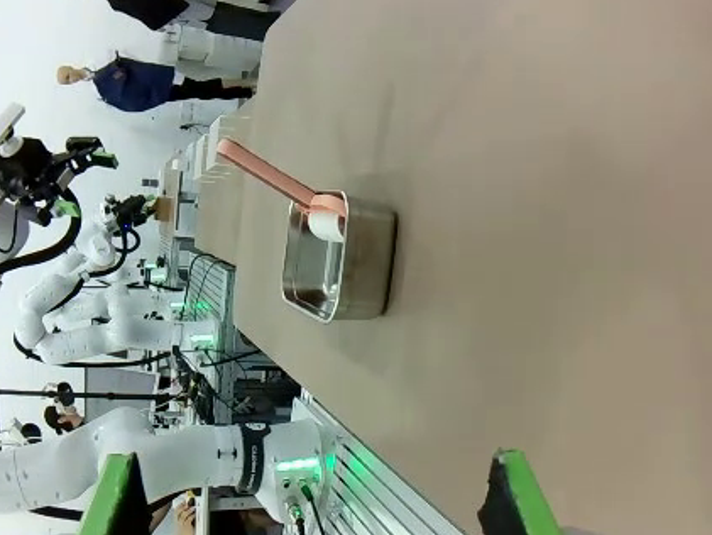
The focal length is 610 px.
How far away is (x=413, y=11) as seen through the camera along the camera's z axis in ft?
1.932

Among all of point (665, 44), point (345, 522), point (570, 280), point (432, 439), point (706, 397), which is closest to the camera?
point (706, 397)

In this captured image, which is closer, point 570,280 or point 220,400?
point 570,280

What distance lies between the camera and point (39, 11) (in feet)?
11.538

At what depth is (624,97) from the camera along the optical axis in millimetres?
333

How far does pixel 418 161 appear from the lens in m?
0.561

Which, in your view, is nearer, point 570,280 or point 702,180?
point 702,180

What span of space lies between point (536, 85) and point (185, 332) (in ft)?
6.451

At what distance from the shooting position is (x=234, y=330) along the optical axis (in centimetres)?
214.1

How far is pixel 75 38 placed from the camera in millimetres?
3641

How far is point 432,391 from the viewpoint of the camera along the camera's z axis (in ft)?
1.642

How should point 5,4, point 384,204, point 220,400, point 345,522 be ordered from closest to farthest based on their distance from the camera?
1. point 384,204
2. point 345,522
3. point 220,400
4. point 5,4

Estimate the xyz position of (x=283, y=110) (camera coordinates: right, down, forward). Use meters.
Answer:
(-0.118, -0.260, 0.991)

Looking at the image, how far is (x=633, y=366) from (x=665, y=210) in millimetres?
86

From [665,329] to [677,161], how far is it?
89 mm

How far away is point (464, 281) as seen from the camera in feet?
1.555

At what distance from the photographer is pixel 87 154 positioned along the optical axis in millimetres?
801

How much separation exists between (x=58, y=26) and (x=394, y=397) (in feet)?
13.264

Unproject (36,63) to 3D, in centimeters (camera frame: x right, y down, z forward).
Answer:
(-210.6, -139.8, 356.4)

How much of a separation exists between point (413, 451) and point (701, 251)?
12.49 inches

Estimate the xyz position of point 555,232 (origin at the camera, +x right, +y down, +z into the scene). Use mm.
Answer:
(129, -23, 383)

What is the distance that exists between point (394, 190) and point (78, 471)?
693 mm

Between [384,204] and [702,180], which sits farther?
[384,204]
